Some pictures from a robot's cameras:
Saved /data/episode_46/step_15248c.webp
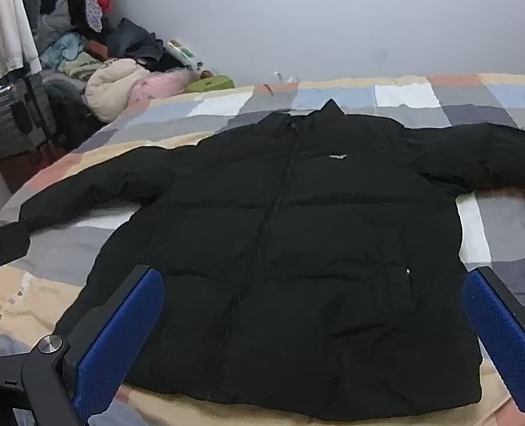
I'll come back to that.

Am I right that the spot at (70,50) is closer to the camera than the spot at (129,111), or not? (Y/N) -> N
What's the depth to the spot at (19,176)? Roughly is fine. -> about 1.9 m
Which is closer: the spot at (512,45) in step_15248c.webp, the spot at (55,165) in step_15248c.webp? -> the spot at (55,165) in step_15248c.webp
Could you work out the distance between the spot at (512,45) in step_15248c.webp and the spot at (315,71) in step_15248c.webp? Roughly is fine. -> about 1.2 m
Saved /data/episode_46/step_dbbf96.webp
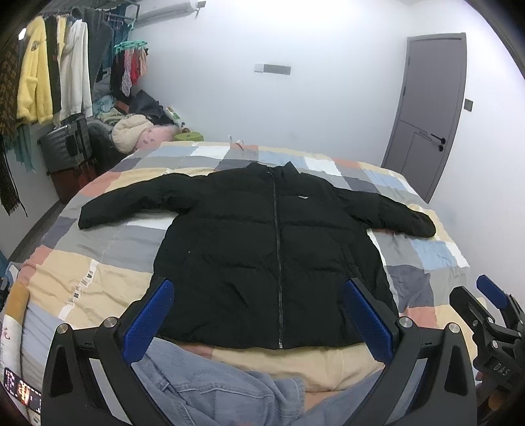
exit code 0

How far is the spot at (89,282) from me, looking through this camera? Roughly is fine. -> about 0.4 m
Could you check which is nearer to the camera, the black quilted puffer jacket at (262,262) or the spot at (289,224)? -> the black quilted puffer jacket at (262,262)
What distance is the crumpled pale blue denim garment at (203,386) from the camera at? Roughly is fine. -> about 0.2 m
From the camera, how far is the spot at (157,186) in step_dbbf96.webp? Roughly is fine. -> about 0.6 m
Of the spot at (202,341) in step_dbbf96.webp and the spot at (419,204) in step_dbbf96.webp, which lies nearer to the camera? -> the spot at (202,341) in step_dbbf96.webp
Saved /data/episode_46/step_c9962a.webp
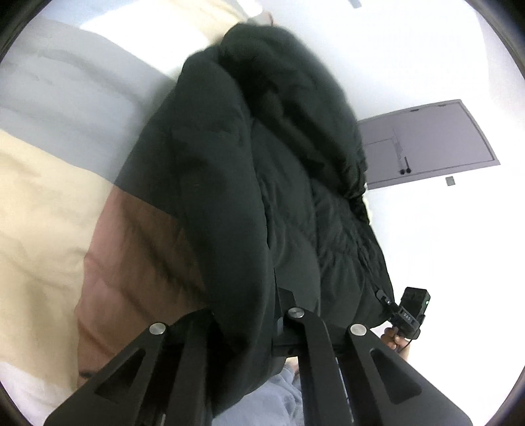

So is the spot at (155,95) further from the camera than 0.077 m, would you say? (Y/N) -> Y
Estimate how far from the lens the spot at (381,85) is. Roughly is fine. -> about 1.4 m
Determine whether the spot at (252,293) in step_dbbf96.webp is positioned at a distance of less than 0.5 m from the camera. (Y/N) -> Y
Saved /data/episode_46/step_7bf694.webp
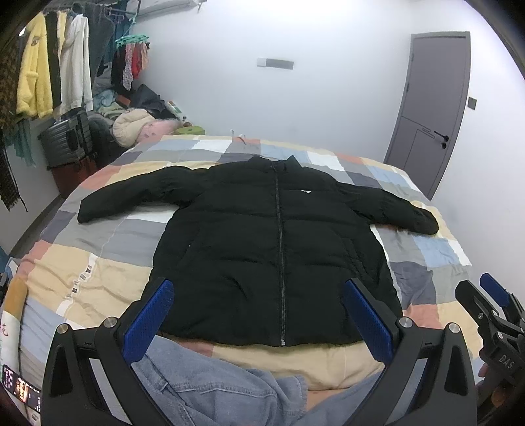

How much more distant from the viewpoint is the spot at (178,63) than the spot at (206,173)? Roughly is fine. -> about 0.7 m
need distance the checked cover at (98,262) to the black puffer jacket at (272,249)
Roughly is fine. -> about 0.5 m
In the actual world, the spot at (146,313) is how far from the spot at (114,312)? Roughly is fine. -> about 0.4 m
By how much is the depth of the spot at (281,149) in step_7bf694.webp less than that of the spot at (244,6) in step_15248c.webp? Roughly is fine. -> 0.8 m
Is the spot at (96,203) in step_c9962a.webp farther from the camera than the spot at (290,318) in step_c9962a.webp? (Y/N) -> Y
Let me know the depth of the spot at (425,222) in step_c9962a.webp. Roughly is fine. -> about 1.2 m
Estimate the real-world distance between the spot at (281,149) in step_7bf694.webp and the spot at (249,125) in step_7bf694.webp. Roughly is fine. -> about 1.0 m
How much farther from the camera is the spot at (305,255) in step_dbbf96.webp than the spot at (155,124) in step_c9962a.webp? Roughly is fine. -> 0.3 m
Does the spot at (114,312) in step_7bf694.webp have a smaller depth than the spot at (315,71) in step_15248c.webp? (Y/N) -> Y
